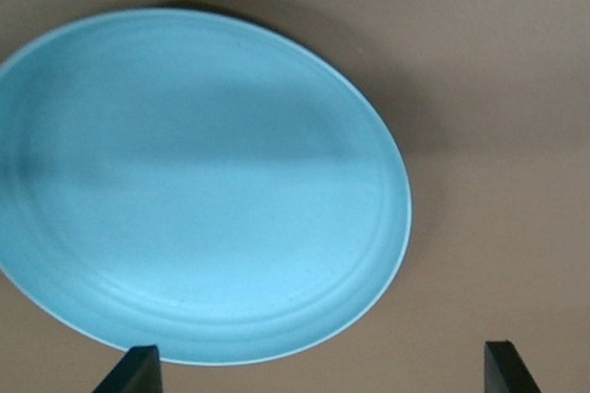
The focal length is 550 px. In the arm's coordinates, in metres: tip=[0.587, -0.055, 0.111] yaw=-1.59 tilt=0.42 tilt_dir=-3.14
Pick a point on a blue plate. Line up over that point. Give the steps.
Blue plate: at (179, 182)
Spot straight below the gripper: (331, 154)
Offset right in the picture ≈ -0.074 m
Offset up in the picture ≈ -0.013 m
Picture right, in the arm's axes = (cos(yaw), sin(yaw)) = (cos(-1.59), sin(-1.59)) = (-0.019, -1.000)
Picture up, in the arm's axes = (-sin(yaw), cos(yaw)) = (1.000, -0.019)
Move = offset right × picture right + offset up × picture up = -0.074 × (-0.019, -1.000) + (-0.013) × (1.000, -0.019) = (-0.012, 0.074) m
New position = tip + move = (0.587, -0.055) + (-0.012, 0.074) = (0.575, 0.019) m
Distance to move = √((-0.012)² + 0.074²) = 0.075 m
Lined up before the move (within 0.02 m)? 0.075 ≥ 0.02, so no
